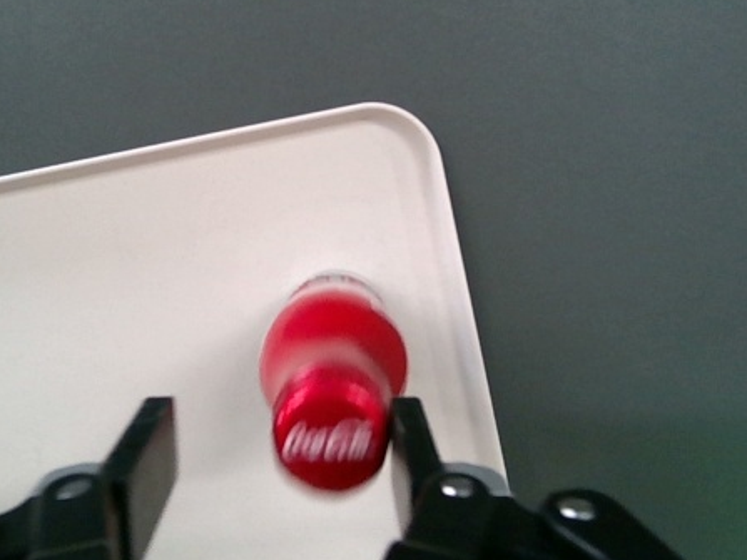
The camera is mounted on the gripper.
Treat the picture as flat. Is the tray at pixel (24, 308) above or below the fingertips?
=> above
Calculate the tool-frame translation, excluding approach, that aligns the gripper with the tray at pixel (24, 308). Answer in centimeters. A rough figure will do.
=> left 14 cm and down 2 cm
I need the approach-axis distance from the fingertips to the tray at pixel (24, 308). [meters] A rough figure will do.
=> 0.17 m
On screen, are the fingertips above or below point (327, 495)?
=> above
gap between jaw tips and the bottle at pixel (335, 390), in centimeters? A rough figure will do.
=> 2 cm
